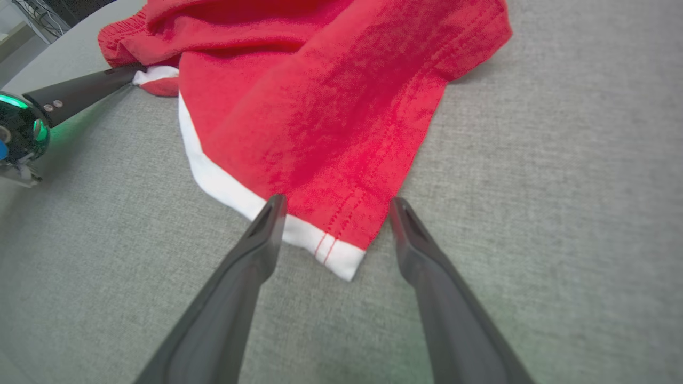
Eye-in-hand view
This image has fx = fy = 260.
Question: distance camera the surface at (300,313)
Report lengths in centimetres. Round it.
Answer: Roughly 10 centimetres

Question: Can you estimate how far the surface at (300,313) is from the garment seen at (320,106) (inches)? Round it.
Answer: Roughly 3 inches

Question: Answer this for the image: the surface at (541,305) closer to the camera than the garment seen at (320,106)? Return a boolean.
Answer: True

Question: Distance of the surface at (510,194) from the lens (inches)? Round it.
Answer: Roughly 4 inches

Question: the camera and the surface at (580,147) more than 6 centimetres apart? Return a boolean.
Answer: True

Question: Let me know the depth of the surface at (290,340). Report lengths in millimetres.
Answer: Roughly 98 millimetres

